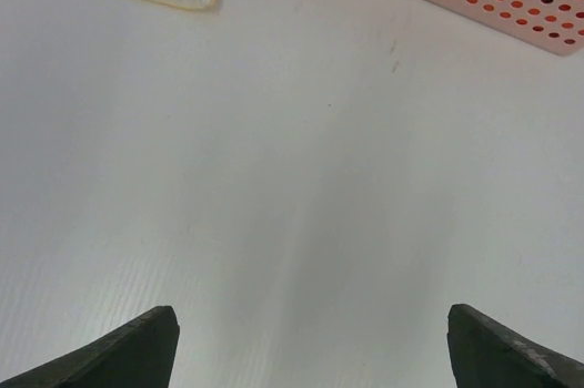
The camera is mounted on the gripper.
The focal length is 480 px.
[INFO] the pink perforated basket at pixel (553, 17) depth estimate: 36.4 centimetres
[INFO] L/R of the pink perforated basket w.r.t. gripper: right
